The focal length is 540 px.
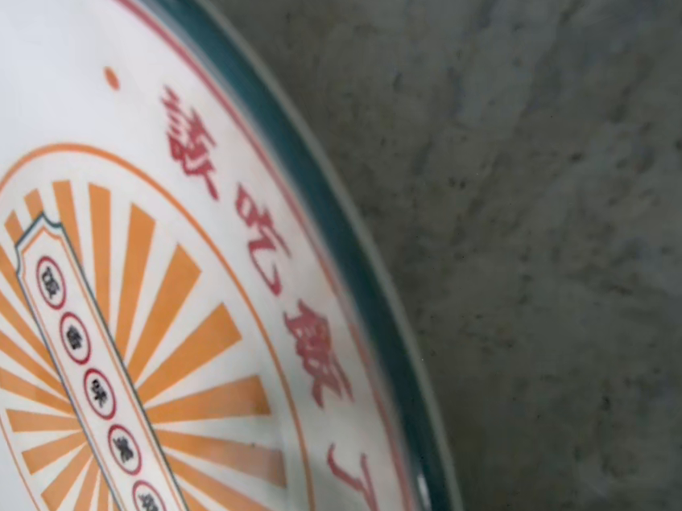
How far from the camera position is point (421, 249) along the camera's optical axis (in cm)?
8.2

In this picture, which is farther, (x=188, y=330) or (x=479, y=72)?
(x=188, y=330)

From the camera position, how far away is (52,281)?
0.381 ft

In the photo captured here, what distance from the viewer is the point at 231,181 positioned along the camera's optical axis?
7.4 cm

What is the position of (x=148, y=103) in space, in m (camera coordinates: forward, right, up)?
(0.079, -0.029, 0.021)

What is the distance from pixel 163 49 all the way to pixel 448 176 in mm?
41

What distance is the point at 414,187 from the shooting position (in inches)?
3.16

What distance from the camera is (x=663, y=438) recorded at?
0.232ft

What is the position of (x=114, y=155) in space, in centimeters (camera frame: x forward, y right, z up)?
(9.1, -3.9, 1.6)

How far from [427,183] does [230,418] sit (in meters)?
0.053

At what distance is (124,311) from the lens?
0.348 feet

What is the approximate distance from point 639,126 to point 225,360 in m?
0.067

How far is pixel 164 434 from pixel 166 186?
5.2 centimetres

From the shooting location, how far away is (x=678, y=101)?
0.211 ft

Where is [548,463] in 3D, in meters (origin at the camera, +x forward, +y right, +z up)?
(0.078, 0.028, -0.028)

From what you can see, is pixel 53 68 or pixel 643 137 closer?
pixel 643 137

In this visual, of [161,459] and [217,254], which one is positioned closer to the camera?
[217,254]

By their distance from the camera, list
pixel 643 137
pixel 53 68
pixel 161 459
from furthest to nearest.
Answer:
pixel 161 459
pixel 53 68
pixel 643 137

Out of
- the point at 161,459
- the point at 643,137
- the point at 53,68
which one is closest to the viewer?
the point at 643,137

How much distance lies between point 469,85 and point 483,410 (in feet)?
0.139

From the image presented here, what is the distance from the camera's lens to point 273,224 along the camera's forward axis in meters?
0.070

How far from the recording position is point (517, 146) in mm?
73

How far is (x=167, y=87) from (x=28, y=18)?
0.109 ft
